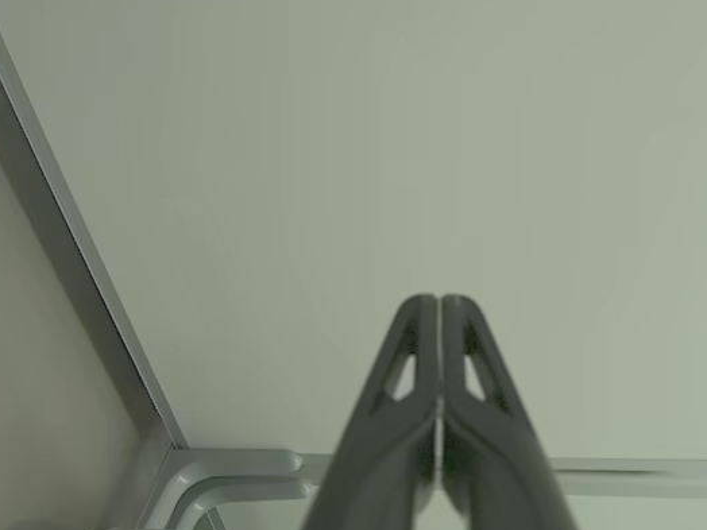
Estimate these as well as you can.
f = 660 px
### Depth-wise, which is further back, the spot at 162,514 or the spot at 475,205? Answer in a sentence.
That's the spot at 162,514.

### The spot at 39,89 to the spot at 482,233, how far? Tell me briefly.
Just about 43.2 centimetres.

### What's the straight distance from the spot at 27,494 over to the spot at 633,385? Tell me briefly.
Straight line: 67.1 centimetres.

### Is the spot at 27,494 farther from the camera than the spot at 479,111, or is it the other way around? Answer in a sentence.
The spot at 27,494 is deeper.

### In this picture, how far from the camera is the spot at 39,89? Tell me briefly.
62.9 centimetres.

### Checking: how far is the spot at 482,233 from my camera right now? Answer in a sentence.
That's 63.2 centimetres.

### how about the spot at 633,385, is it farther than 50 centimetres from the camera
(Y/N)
Y

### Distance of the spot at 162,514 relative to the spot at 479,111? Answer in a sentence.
I get 68.6 centimetres.

